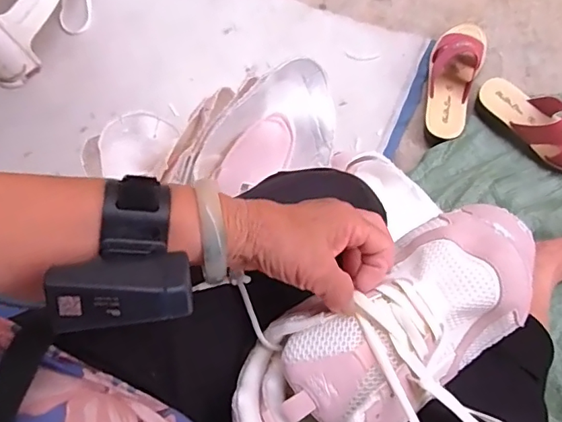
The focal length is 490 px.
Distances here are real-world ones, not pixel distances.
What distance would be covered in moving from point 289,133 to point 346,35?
1.194 feet

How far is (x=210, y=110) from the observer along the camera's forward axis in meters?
0.570

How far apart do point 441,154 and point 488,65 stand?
0.204 metres

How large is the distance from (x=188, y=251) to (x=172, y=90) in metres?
0.661

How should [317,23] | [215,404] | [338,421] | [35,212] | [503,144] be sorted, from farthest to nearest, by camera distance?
[317,23], [503,144], [215,404], [338,421], [35,212]

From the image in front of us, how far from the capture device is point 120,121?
577mm

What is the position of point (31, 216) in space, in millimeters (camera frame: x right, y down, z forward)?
(-131, 3, 271)

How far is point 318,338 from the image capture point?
1.140 feet

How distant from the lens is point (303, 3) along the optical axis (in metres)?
0.900

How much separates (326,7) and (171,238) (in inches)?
28.78

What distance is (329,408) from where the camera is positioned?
0.335m

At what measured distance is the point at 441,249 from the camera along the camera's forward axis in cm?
36.4

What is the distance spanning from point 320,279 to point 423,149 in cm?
55.0

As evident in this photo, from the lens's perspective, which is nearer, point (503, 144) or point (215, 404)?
point (215, 404)

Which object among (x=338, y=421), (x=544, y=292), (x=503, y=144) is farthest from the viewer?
(x=503, y=144)

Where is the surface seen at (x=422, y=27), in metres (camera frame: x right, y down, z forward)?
(0.258, -0.333, 0.883)

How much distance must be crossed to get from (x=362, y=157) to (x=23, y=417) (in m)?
0.472

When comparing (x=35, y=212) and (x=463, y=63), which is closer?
(x=35, y=212)

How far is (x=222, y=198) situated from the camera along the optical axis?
31.3 centimetres

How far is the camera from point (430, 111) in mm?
788

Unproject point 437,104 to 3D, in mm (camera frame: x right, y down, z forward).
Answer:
(256, -173, 789)

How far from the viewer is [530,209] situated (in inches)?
28.87

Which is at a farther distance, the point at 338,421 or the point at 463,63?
the point at 463,63
